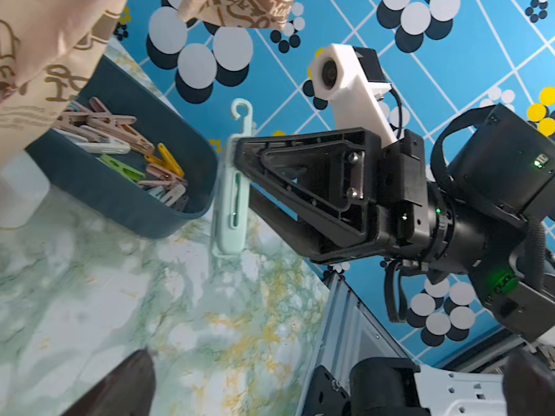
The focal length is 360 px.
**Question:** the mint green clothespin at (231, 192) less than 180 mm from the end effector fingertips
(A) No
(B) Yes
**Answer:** B

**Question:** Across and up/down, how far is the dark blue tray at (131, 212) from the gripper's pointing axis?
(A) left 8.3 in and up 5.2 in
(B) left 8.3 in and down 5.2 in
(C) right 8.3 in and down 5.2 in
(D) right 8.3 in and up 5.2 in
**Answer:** B

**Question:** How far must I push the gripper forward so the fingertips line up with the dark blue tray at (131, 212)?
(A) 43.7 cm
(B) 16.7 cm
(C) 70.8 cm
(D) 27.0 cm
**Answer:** D

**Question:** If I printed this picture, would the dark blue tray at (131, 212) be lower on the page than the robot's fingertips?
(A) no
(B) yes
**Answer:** A

